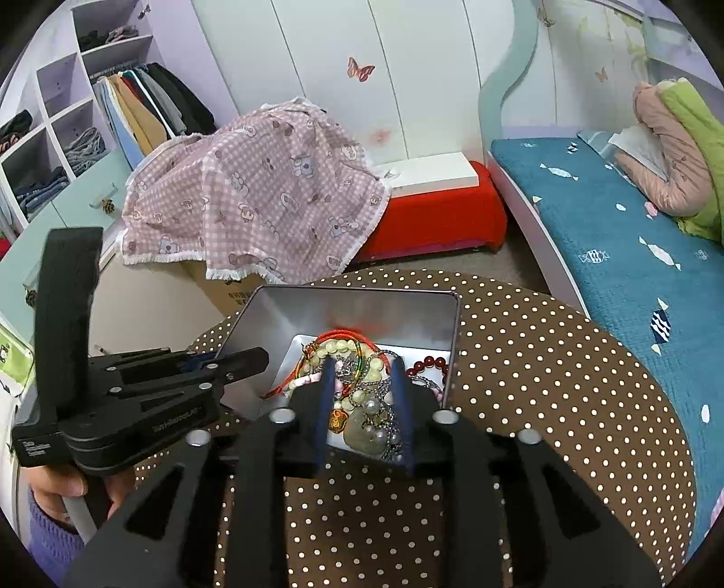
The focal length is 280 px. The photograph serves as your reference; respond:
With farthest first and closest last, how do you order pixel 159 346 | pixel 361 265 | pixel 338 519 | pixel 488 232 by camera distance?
pixel 361 265 → pixel 488 232 → pixel 159 346 → pixel 338 519

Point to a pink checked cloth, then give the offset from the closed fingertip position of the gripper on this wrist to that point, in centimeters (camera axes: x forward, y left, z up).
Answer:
(263, 199), offset (60.4, 28.2, 30.6)

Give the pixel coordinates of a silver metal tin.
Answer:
(317,312)

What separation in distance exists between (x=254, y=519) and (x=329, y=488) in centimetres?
13.8

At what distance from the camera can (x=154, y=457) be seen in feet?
0.613

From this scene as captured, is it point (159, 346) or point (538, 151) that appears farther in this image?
point (538, 151)

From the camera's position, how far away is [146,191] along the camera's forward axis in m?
0.709

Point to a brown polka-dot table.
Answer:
[543, 362]

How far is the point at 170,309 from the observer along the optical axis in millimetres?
847

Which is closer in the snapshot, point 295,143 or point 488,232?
point 295,143

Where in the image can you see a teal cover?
[611,235]

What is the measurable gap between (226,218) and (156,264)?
419mm

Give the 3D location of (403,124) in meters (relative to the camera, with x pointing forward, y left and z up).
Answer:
(1.109, -0.194, 0.781)

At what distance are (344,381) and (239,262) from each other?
2.001 feet

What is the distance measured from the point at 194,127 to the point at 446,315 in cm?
132.6

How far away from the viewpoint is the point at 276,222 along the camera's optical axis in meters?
0.786

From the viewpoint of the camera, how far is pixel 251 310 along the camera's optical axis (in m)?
0.193

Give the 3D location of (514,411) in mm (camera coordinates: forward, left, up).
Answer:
(150, -99, -76)

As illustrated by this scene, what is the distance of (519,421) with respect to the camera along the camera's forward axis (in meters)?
0.145

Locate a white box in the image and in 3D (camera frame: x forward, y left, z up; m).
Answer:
(436, 173), at (1.048, -0.309, 0.499)

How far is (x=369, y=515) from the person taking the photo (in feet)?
0.433

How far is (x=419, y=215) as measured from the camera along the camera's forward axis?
107.8 cm
